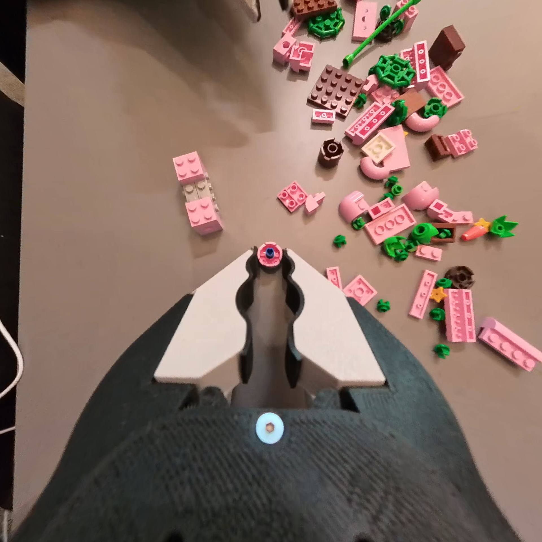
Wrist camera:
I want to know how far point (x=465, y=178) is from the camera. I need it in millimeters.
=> ~162 mm
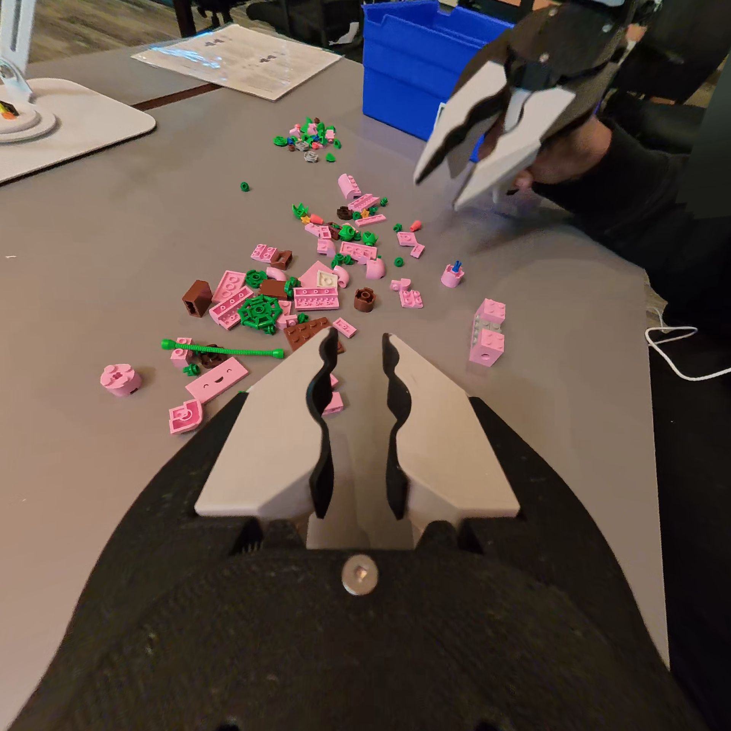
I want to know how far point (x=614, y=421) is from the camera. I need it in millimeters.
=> ~214 mm
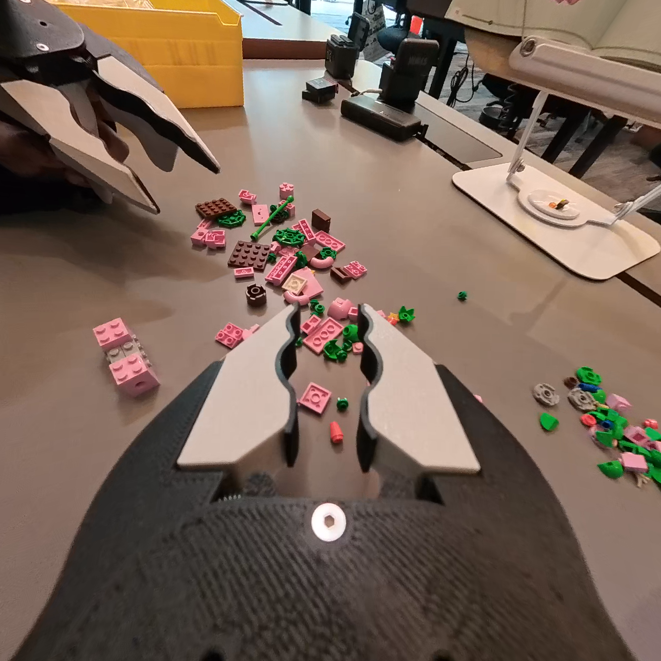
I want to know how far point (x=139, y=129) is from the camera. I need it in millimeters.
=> ~224 mm
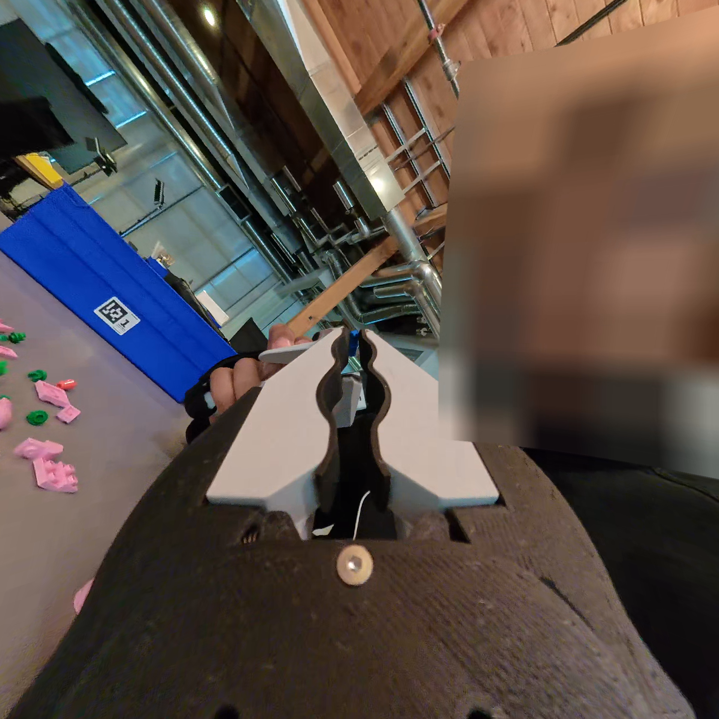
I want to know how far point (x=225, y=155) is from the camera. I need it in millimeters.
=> ~4549 mm
